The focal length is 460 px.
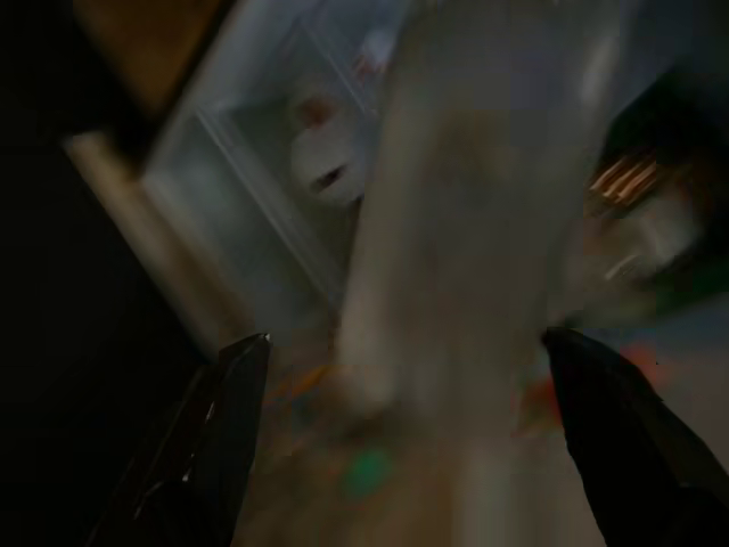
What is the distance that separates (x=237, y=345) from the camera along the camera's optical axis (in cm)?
10.7

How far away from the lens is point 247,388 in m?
0.095

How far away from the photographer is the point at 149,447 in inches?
2.86

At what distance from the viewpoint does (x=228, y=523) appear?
8.1cm

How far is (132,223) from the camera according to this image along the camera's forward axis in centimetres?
81.2

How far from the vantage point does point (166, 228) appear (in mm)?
825

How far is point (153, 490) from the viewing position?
0.213ft

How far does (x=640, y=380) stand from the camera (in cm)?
8.4

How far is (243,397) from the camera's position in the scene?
3.61 inches

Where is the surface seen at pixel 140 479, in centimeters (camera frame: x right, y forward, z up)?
(-3.2, 6.7, -3.1)
